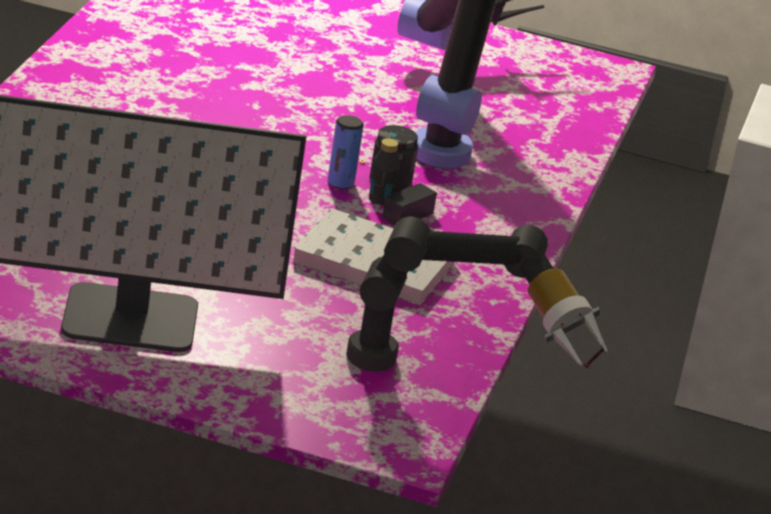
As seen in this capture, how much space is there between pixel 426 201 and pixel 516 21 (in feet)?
7.883

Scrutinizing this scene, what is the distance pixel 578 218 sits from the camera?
4733 mm

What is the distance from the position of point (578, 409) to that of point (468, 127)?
1259mm

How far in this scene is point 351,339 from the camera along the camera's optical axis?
4.190m

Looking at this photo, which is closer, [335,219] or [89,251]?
[89,251]

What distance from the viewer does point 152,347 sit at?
13.582ft

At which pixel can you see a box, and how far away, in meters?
(409,203), 4.592 meters

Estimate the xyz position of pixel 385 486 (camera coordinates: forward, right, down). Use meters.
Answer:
(3.936, -0.001, 0.361)

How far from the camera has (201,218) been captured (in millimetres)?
4106

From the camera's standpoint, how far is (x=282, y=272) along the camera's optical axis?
163.67 inches

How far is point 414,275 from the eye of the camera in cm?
440.4

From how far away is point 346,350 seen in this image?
420.6 cm

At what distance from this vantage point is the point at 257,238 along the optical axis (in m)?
4.124

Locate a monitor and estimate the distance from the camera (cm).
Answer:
[144, 213], 410.2 cm

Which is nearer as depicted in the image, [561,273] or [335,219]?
[561,273]

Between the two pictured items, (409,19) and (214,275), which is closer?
(214,275)

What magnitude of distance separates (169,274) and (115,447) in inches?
55.09

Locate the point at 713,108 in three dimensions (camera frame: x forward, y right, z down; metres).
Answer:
(6.888, 0.904, -0.411)

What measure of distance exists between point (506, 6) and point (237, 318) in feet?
9.356
